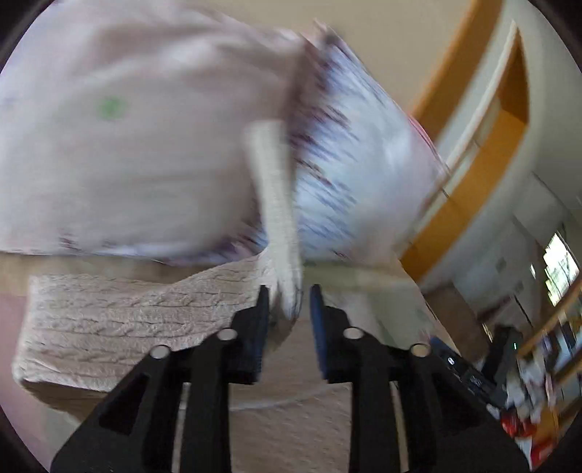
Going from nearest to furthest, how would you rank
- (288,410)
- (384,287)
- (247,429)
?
(247,429)
(288,410)
(384,287)

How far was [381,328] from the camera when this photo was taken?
32.9 cm

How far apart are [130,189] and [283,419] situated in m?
0.256

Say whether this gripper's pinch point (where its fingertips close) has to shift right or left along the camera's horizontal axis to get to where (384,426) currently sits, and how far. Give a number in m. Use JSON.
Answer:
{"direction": "right", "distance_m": 0.024}

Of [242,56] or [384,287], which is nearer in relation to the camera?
[242,56]

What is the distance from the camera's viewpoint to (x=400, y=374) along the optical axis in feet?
0.211

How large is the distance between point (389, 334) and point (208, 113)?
0.383m

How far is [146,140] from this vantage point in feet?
0.467

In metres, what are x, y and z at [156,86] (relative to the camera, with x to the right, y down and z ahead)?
(-0.100, -0.122, 0.116)

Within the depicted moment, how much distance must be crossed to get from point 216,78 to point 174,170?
8.7cm

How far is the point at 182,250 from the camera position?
246mm

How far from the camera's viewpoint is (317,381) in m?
0.217

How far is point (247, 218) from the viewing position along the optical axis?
257 millimetres

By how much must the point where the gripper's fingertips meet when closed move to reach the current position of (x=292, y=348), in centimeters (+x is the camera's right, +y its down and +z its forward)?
(0.4, 7.9, 10.6)

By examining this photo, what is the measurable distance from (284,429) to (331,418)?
0.191ft

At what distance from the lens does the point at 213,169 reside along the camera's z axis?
0.630 feet

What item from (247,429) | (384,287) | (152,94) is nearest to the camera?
(152,94)

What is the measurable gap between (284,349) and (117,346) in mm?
173

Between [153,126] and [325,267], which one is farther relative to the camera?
[325,267]

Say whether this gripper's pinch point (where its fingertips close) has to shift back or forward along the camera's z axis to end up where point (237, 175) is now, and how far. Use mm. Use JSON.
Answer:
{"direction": "forward", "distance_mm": 79}

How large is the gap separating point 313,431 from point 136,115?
0.324m

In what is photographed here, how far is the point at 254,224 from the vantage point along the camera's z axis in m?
0.268

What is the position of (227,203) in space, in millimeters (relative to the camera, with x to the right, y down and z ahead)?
(-65, -46, 229)

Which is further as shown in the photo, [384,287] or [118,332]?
[384,287]

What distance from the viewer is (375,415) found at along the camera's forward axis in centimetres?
4.3

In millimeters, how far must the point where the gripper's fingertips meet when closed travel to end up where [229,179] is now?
140

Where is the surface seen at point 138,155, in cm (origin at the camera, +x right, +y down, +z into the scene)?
(-12.5, -7.7, 14.6)
